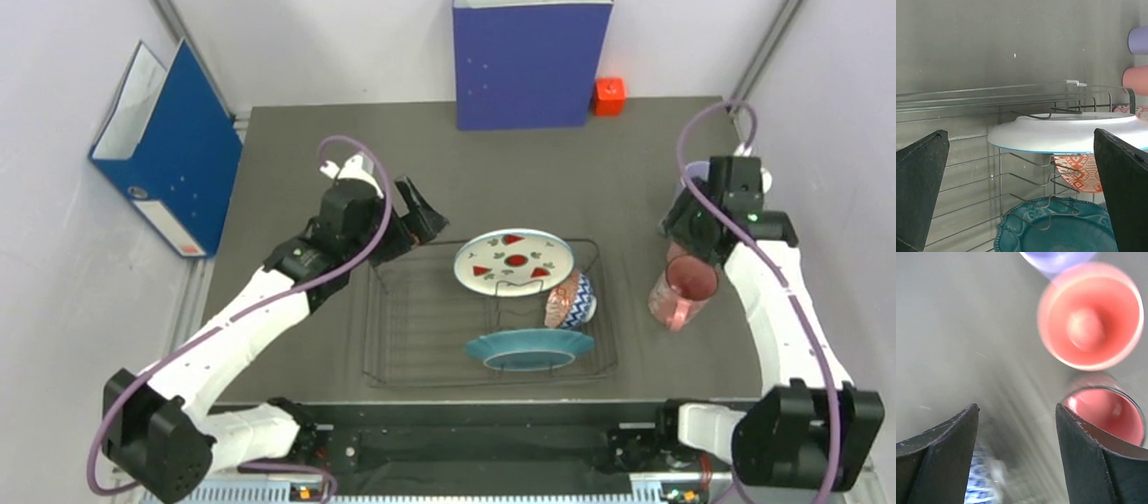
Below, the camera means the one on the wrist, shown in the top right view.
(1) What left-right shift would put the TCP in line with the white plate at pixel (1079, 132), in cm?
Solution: 5.0 cm to the right
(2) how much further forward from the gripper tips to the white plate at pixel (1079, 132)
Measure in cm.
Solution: 3.7 cm
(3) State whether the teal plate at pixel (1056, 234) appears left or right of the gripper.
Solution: Right
